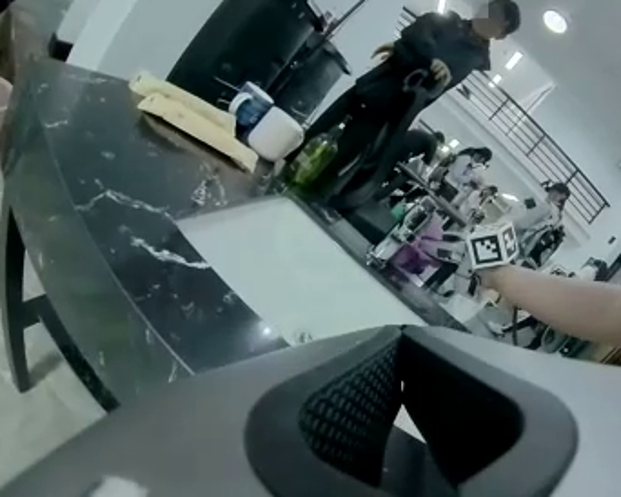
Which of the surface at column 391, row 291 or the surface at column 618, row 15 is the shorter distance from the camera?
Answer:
surface at column 391, row 291
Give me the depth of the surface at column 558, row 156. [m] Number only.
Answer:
4.06
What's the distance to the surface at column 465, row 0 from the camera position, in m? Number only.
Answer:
3.83
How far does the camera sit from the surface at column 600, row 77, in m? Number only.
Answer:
2.63
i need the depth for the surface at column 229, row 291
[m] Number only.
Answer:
0.26
